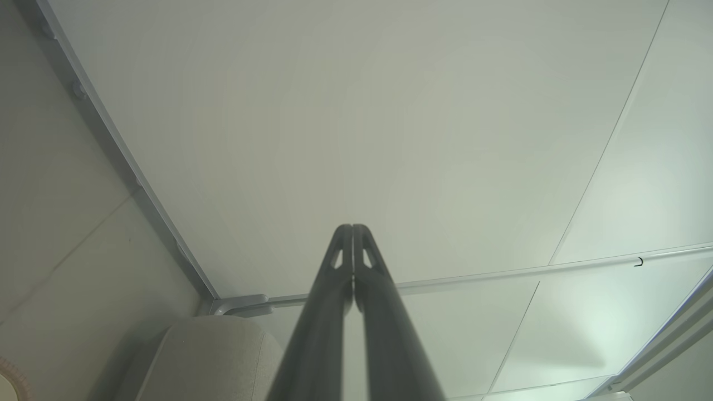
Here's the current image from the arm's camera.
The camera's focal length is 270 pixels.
Input: How much depth separates pixel 145,75 from pixel 450,358?
(A) 0.301 meters
(B) 0.578 meters
Output: B
Input: How much depth separates pixel 598,76 from pixel 587,261?
(A) 0.569 meters
(B) 0.306 meters
Output: B
Input: How much depth separates pixel 330,92 from pixel 513,218?
(A) 0.700 meters
(B) 0.249 meters
(C) 0.417 meters
(D) 0.148 meters
Output: D
Input: does pixel 129,337 sit further than 0.4 meters away from the lens
(A) No
(B) Yes
Output: B
